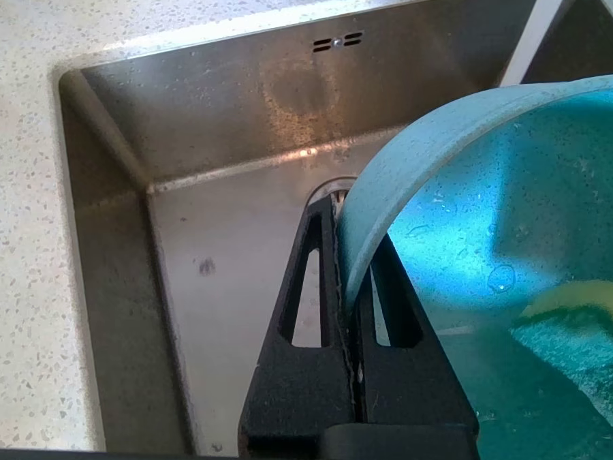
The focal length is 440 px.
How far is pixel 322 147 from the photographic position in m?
0.58

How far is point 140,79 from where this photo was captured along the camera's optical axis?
391 millimetres

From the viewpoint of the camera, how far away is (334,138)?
573 mm

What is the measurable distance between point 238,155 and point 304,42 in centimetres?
17.4

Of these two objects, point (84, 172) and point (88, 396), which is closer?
point (88, 396)

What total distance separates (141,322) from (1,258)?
0.14 m

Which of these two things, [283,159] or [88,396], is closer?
[88,396]

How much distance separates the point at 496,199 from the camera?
16.3 centimetres

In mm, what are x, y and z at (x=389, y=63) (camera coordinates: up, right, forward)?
(177, 88, 474)

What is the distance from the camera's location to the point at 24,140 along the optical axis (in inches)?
12.47

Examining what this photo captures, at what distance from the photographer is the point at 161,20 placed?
14.83 inches

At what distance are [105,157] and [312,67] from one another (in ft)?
0.72

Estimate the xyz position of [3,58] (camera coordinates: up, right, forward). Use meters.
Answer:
(0.136, -0.241, 0.345)

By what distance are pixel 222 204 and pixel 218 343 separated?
0.17 meters

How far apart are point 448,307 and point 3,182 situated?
30.3 cm

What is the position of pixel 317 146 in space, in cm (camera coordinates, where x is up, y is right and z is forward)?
(10.7, 1.4, 57.5)

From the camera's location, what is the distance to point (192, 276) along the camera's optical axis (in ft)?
1.68

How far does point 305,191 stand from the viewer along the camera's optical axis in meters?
0.56

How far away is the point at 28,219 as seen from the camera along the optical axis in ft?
0.96

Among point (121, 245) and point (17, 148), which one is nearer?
point (17, 148)

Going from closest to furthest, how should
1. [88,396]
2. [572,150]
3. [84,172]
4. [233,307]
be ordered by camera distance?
[572,150]
[88,396]
[84,172]
[233,307]

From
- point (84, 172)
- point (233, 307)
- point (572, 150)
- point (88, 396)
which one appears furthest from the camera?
point (233, 307)

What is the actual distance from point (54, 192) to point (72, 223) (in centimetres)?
2.5
